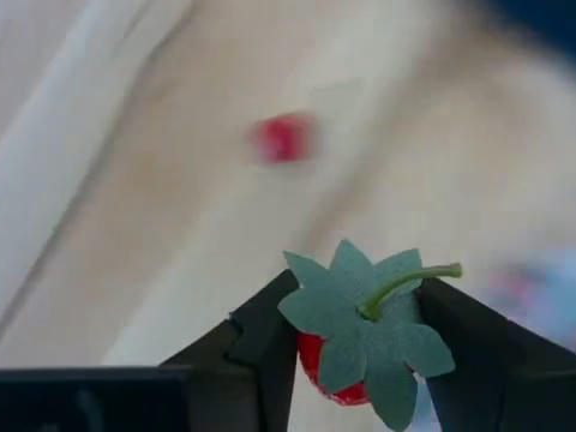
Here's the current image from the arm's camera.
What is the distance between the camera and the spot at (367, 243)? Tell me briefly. Estimated at 18.8 cm.
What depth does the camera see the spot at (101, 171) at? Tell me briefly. The spot at (101, 171) sits about 17.4 cm away.
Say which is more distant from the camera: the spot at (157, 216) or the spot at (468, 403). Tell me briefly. The spot at (157, 216) is the more distant one.
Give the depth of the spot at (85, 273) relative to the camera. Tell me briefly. I'd say 18.2 cm.
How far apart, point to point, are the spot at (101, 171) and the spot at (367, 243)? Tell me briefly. Straight line: 12.5 cm.
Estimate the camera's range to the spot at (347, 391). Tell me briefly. I'd say 7.9 cm.
